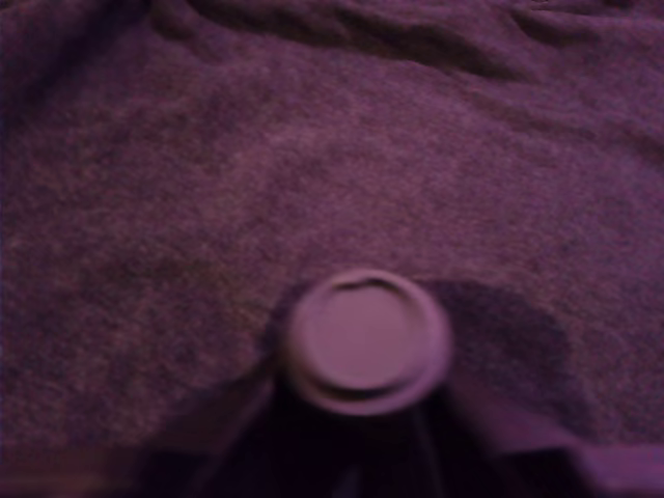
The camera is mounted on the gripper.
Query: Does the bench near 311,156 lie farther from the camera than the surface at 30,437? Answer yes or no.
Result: Yes
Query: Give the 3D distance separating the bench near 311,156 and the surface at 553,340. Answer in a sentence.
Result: In the real scene, the bench near 311,156 and the surface at 553,340 are separated by 111 millimeters, point to point.
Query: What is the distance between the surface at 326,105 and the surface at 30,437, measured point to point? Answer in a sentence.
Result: The actual distance between the surface at 326,105 and the surface at 30,437 is close to 165 millimeters.
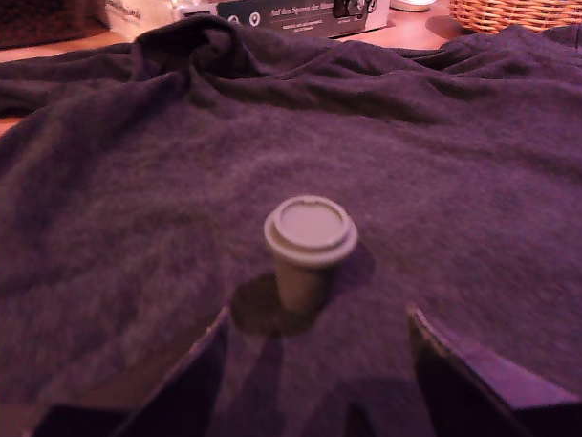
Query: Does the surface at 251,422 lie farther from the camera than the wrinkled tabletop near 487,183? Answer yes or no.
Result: No
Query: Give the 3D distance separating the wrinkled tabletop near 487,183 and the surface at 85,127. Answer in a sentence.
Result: In the real scene, the wrinkled tabletop near 487,183 and the surface at 85,127 are separated by 245 millimeters, point to point.
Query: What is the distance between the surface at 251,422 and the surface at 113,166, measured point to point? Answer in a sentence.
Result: The actual distance between the surface at 251,422 and the surface at 113,166 is close to 174 millimeters.
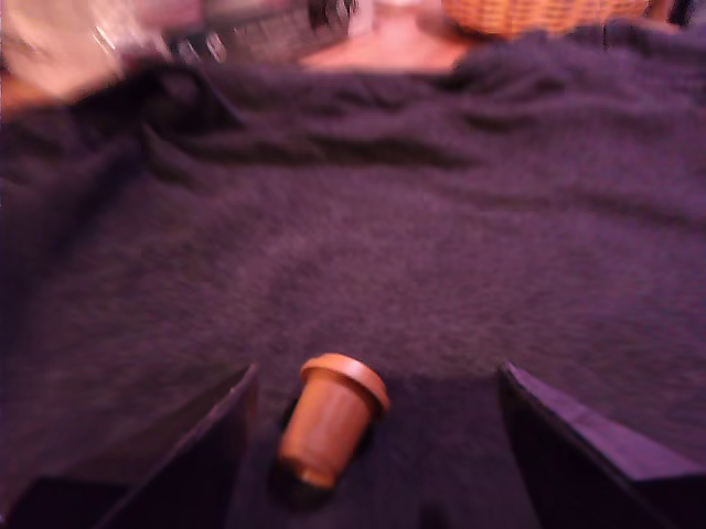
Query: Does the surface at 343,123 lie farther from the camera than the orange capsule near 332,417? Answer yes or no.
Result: Yes
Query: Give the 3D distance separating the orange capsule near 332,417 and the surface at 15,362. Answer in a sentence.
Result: In the real scene, the orange capsule near 332,417 and the surface at 15,362 are separated by 115 millimeters, point to point.
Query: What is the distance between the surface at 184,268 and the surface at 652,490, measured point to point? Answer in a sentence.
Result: The actual distance between the surface at 184,268 and the surface at 652,490 is close to 193 millimeters.
